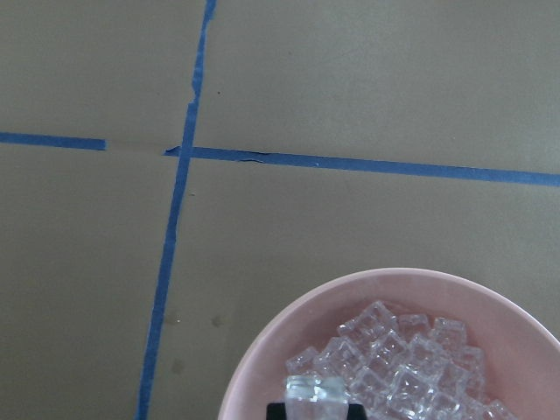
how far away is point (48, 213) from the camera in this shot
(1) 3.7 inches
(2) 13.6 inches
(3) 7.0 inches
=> 2
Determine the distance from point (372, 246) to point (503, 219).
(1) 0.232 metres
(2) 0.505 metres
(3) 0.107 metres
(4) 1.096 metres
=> 3
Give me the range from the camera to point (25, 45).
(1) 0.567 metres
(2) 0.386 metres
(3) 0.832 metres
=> 2
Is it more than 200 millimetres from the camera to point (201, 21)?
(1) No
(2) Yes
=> 2
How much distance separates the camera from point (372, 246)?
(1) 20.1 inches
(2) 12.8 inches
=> 2
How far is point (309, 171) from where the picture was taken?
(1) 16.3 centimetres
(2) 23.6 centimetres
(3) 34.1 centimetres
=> 3
